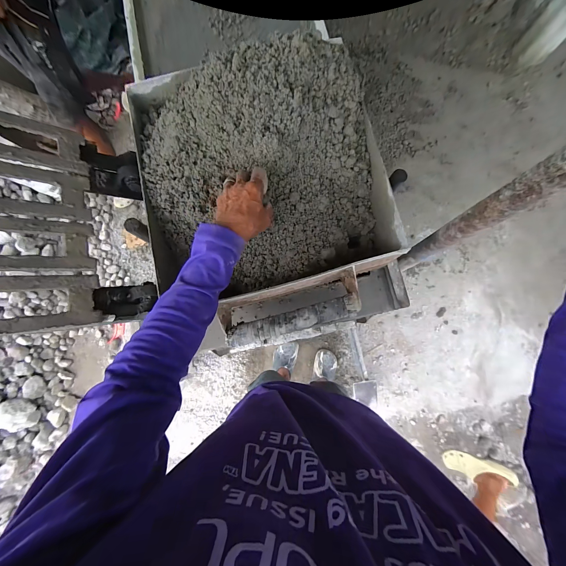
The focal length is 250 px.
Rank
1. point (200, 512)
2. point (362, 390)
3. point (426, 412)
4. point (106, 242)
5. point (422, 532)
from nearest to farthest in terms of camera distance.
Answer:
1. point (200, 512)
2. point (422, 532)
3. point (362, 390)
4. point (426, 412)
5. point (106, 242)

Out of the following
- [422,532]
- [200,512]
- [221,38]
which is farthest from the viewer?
[221,38]

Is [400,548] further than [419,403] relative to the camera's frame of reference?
No

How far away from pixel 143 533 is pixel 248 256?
0.405m

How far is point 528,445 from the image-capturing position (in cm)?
26.6

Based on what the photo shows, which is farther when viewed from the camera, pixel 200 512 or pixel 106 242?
pixel 106 242

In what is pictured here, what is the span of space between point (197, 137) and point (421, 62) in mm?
2040

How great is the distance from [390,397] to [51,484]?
1444 millimetres

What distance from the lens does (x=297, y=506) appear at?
211 millimetres

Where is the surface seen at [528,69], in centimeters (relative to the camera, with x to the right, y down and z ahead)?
(163.5, -142.3, 168.1)

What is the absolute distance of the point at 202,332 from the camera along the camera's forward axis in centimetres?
34.8

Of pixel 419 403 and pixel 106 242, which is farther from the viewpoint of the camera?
pixel 106 242

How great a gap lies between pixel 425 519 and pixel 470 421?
151.4cm

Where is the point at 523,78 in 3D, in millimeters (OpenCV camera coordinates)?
(1641, -1398, 1728)

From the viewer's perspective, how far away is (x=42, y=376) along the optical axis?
52.11 inches

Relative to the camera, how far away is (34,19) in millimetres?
786

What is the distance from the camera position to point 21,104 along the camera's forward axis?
122.4cm

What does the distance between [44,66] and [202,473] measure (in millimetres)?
1354

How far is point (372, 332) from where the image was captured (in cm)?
137.9

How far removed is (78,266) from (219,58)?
0.431 m

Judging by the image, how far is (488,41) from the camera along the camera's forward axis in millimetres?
1638

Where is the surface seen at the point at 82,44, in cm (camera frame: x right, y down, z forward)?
(-119.7, -142.2, 150.9)

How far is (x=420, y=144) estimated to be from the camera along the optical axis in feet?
5.213
